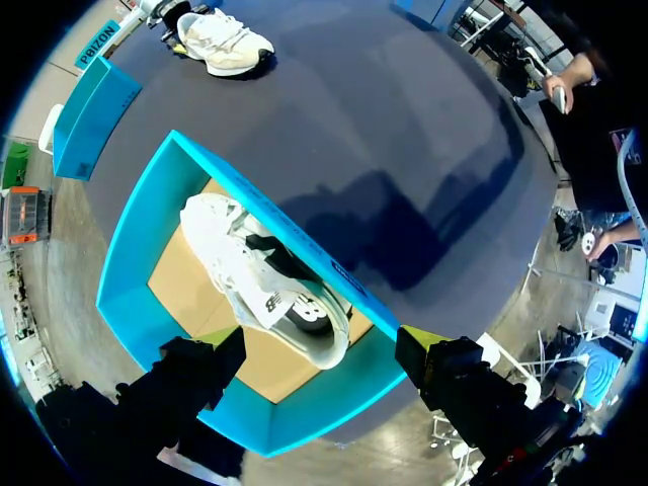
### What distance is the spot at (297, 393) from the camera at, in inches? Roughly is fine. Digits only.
13

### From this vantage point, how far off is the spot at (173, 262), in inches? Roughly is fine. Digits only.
12

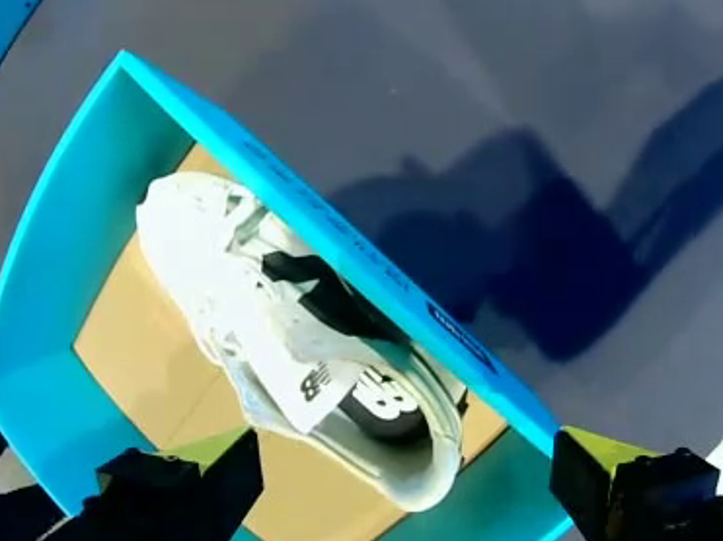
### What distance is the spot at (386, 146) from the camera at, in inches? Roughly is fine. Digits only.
12

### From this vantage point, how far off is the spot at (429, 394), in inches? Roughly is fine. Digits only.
9

